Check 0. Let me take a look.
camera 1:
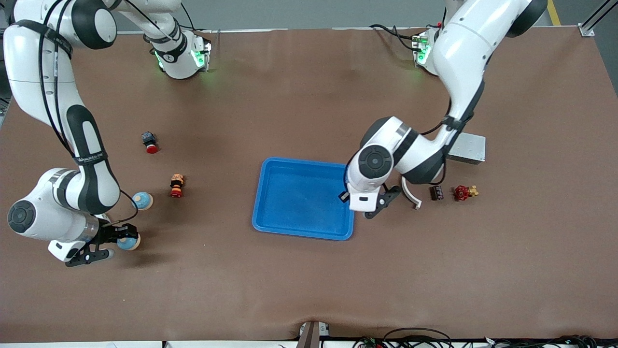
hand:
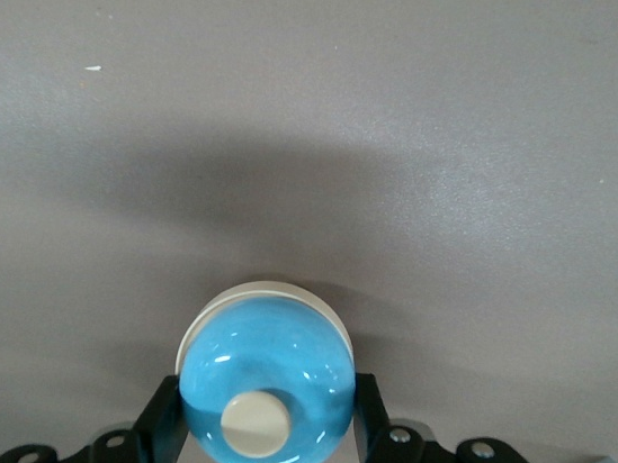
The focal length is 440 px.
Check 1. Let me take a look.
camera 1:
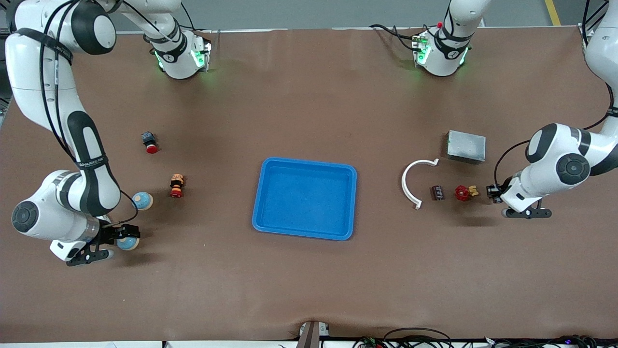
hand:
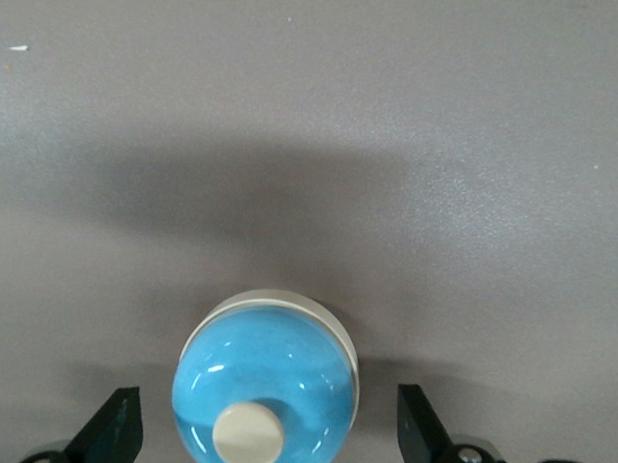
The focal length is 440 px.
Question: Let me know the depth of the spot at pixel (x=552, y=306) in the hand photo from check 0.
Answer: 6.7 inches from the camera.

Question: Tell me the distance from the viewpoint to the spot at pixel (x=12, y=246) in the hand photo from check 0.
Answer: It's roughly 7.2 inches from the lens.

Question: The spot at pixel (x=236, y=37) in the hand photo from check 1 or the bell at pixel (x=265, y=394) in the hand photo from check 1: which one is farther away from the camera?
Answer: I think the spot at pixel (x=236, y=37) in the hand photo from check 1.

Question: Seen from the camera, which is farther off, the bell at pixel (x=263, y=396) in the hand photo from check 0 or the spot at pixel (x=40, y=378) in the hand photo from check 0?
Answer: Probably the spot at pixel (x=40, y=378) in the hand photo from check 0.

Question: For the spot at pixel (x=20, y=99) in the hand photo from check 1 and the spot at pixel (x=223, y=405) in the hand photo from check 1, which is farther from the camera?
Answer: It's the spot at pixel (x=20, y=99) in the hand photo from check 1.

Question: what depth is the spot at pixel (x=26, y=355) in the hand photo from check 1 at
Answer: Looks like 6.4 inches.

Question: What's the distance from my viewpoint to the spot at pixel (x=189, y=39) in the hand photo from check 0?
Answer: Maybe 6.6 inches.

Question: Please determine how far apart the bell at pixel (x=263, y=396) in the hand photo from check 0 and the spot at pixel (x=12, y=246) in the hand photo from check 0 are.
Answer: roughly 5.4 inches

